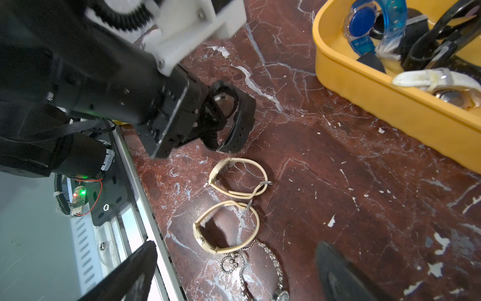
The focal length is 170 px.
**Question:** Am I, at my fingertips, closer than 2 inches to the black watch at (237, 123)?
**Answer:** no

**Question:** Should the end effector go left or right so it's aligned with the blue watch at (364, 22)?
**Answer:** My answer: right.

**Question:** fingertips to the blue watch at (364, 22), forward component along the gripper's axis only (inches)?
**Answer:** Close to 7.9 inches.

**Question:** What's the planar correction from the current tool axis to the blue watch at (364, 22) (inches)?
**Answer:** Move 6.5 inches right and 5.1 inches up.

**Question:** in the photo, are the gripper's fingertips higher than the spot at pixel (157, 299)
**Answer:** Yes.

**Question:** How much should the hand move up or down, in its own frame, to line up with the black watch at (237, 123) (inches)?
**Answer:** The gripper should go 1.3 inches up.

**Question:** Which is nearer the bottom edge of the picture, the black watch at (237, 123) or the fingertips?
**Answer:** The fingertips are nearer the bottom of the picture than the black watch at (237, 123).

